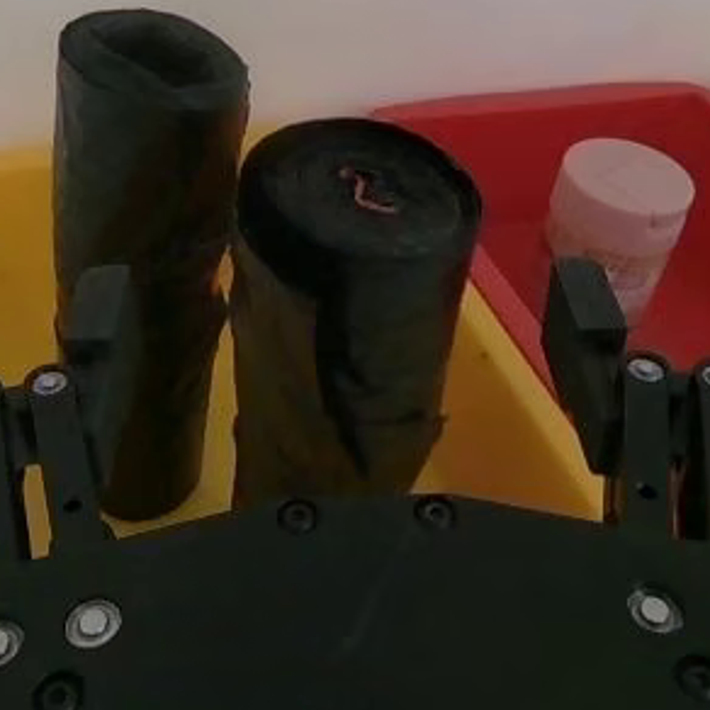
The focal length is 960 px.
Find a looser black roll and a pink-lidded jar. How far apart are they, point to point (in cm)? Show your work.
Looser black roll: at (151, 86), depth ≈ 21.0 cm
Pink-lidded jar: at (621, 198), depth ≈ 37.2 cm
Gap in the image plane ≈ 15.6 cm
Depth gap = 37.2 - 21.0 = 16.2 cm
Total distance = sqrt(gap in the image plane^2 + depth gap^2) = sqrt(15.6^2 + 16.2^2) = 22.5 cm
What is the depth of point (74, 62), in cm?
21.5
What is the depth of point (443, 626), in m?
0.11
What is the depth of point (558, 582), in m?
0.12
